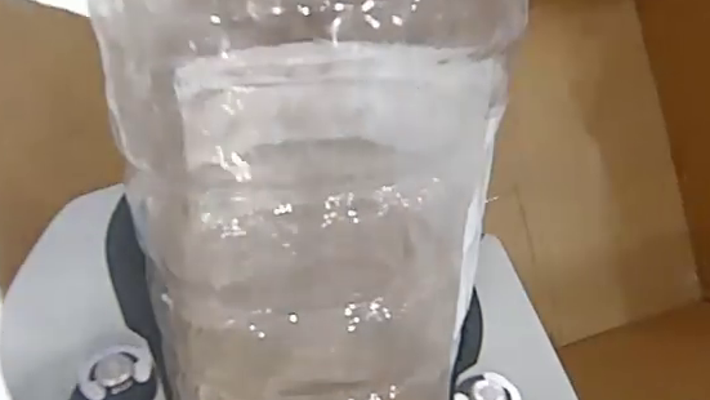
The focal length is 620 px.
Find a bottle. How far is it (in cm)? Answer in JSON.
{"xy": [308, 4], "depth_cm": 7.1}
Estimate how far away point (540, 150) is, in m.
0.41
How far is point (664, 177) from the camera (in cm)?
41.4
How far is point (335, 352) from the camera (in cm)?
8.8
